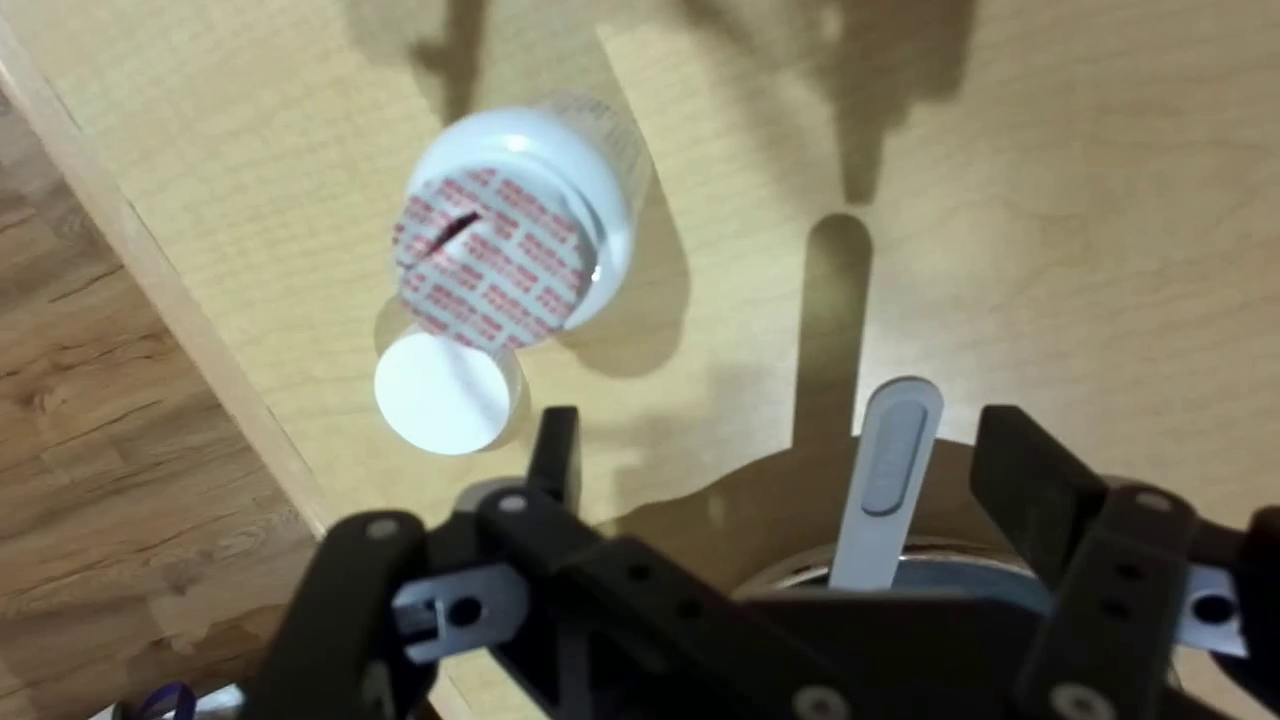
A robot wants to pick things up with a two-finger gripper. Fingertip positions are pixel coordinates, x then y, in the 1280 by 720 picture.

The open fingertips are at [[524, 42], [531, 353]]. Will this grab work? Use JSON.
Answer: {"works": true}

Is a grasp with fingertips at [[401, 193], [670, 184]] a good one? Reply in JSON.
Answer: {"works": true}

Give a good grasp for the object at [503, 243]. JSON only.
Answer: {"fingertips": [[415, 88], [653, 323]]}

